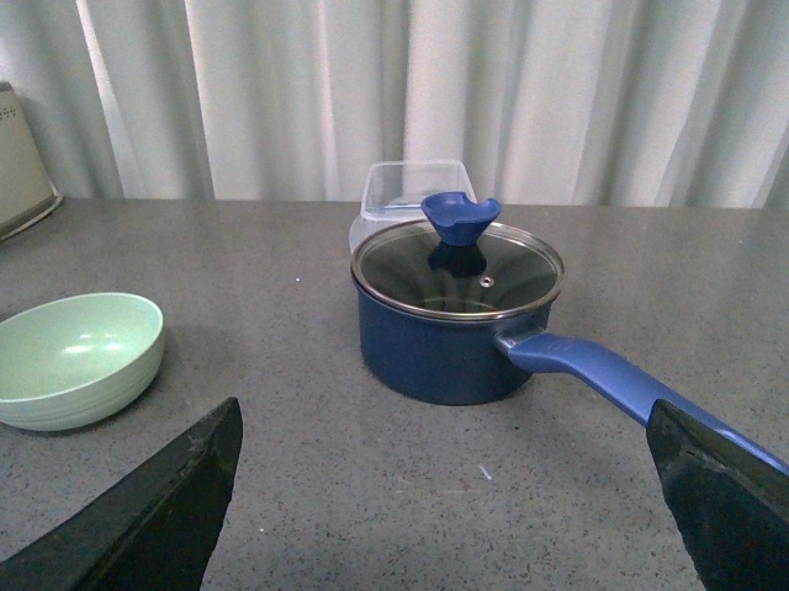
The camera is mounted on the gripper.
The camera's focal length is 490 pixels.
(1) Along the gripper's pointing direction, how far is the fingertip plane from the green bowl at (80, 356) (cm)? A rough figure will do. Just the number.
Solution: 25
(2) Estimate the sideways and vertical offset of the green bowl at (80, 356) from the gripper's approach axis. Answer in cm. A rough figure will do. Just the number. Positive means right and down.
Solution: (-27, +17)
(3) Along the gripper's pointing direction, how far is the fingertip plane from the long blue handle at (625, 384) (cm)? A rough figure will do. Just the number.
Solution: 12
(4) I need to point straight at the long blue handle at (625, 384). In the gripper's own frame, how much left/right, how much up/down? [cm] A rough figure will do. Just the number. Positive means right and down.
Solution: (+11, +9)
